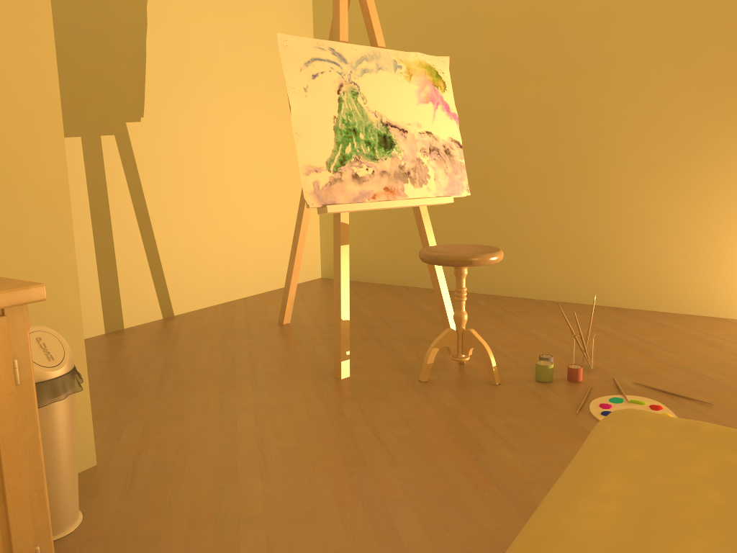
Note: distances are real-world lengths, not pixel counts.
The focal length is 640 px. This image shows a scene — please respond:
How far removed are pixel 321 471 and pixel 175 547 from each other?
19.7 inches

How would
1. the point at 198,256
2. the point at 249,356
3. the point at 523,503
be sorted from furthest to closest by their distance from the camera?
the point at 198,256
the point at 249,356
the point at 523,503

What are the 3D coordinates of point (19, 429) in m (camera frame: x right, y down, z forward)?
(-0.58, 0.26, 1.07)

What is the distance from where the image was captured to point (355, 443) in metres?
2.11

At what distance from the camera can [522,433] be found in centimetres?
216

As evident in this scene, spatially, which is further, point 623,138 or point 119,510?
point 623,138

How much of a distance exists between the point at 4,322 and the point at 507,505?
1.29 m

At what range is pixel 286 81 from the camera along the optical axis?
2.60 meters

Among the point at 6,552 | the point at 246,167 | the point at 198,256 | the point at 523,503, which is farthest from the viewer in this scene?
the point at 246,167

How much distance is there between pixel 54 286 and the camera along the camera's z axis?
5.99 feet

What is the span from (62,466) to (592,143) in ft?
11.1

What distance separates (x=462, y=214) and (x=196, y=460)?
9.51 ft

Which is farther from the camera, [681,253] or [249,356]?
[681,253]

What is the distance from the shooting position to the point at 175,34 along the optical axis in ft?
12.5

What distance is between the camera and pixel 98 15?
11.1ft

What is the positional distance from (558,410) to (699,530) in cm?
154

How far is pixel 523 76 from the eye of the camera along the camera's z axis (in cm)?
406

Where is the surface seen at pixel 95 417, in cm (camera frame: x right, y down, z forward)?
(-101, 52, 236)

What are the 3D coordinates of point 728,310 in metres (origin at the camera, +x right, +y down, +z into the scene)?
(2.05, 0.19, 3.64)

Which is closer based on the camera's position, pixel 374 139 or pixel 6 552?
pixel 6 552

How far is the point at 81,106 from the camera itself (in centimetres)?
335

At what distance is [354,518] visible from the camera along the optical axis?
1.66 m

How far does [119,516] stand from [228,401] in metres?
0.84
